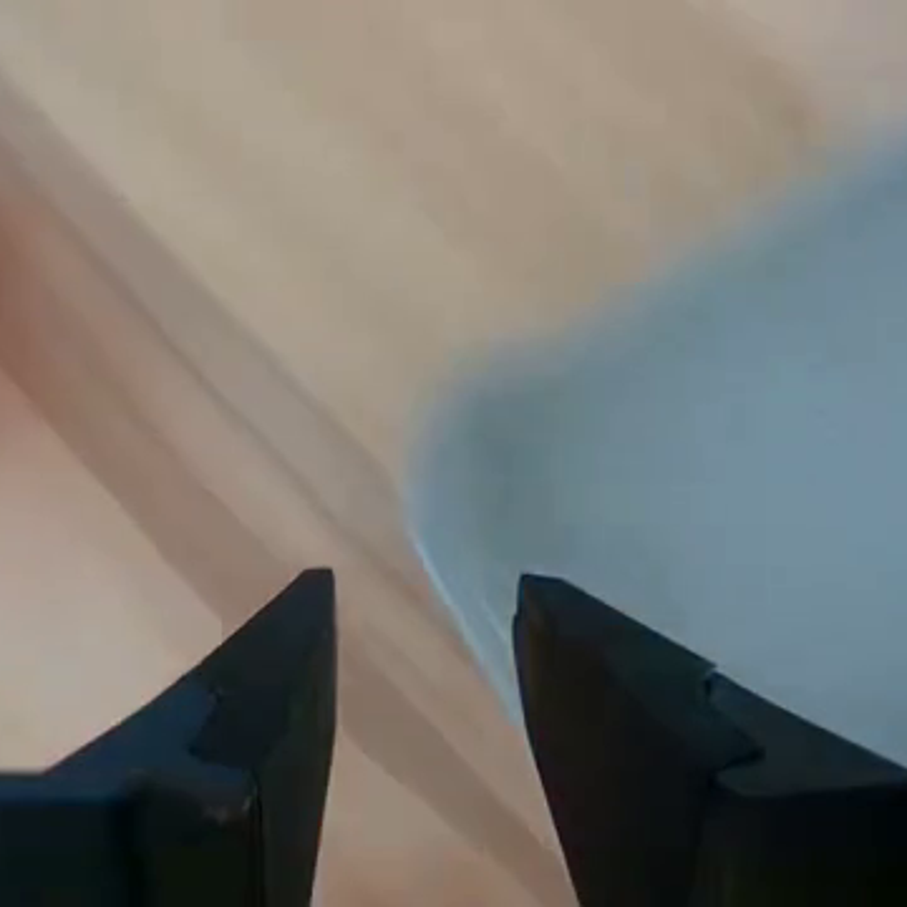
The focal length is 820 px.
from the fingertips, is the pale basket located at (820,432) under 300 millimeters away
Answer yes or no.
Yes.

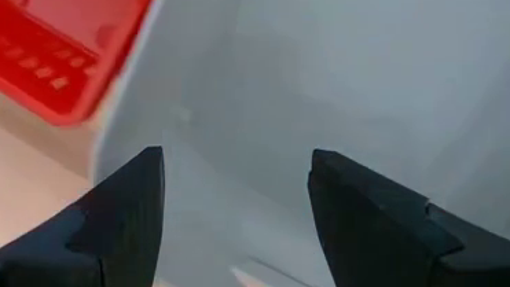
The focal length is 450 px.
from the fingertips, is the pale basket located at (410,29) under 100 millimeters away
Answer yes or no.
No.

